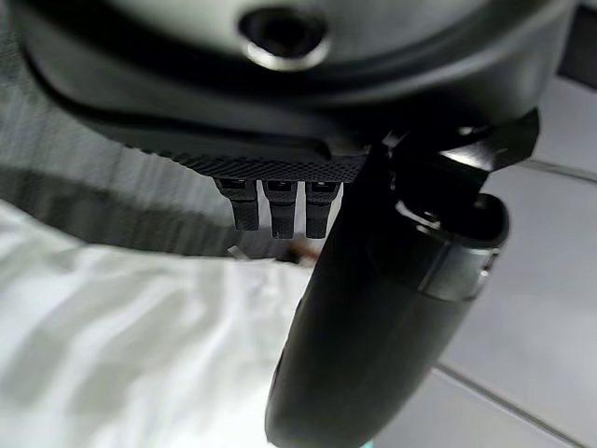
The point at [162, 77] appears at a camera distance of 4.5 cm.
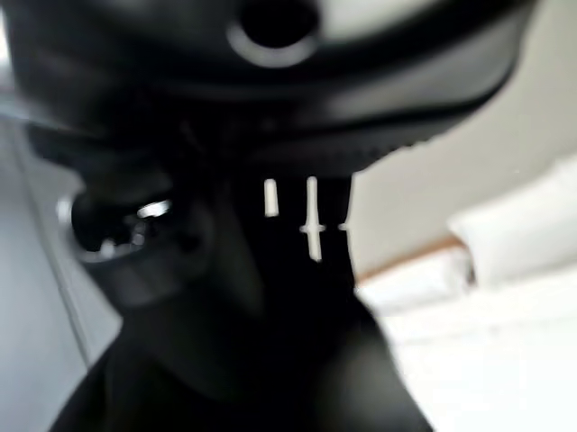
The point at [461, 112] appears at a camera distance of 6.4 cm.
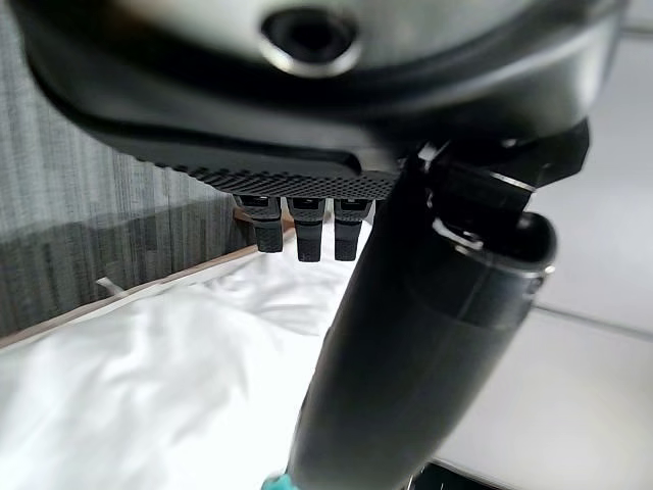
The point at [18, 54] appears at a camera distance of 55.5 cm.
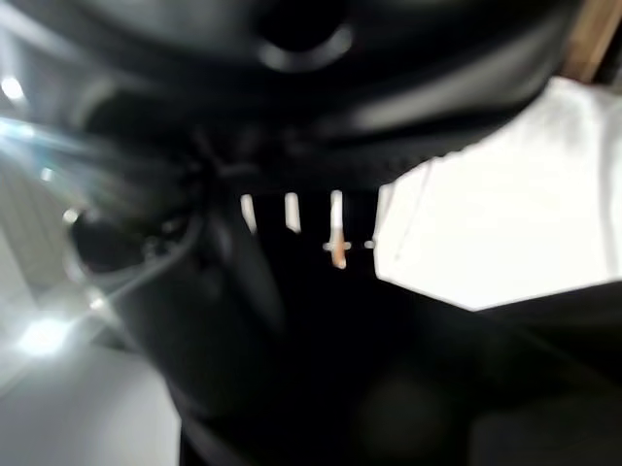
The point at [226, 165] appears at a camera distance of 6.3 cm.
